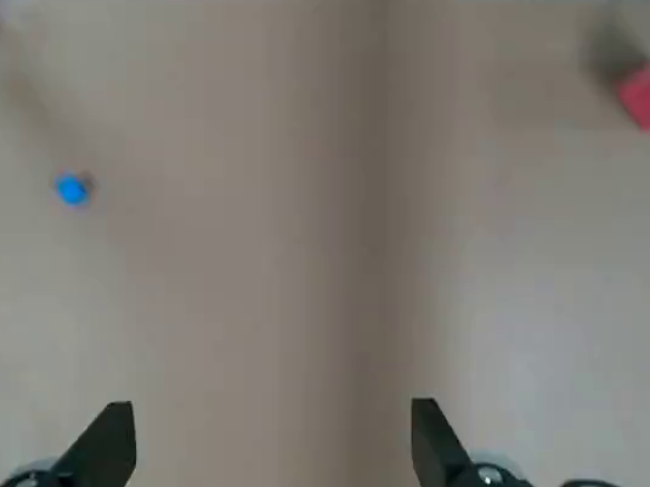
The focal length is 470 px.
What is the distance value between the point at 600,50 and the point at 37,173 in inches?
26.00

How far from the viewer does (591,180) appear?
0.565m

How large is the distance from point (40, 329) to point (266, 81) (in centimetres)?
37.2

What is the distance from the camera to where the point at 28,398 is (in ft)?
1.649

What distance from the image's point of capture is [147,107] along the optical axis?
50.8 cm

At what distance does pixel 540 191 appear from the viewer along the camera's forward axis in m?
0.559

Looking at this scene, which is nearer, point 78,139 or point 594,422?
point 78,139

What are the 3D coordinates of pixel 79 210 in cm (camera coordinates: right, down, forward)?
(-27.0, -3.6, 50.3)

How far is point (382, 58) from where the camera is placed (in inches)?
21.06

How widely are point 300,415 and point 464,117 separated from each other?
39.1 centimetres

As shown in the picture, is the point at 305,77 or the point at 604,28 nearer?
the point at 305,77

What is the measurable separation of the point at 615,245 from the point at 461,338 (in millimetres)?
216

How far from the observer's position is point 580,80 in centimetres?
56.1

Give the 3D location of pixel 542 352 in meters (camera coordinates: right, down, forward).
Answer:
(0.254, 0.128, 0.564)

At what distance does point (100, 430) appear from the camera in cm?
11.7

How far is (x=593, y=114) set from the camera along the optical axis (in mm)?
564

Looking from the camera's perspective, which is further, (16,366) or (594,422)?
(594,422)

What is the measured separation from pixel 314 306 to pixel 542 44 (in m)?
0.405

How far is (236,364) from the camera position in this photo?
0.527 m

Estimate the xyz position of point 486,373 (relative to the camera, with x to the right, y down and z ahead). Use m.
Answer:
(0.187, 0.151, 0.557)

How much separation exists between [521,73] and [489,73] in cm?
3.9
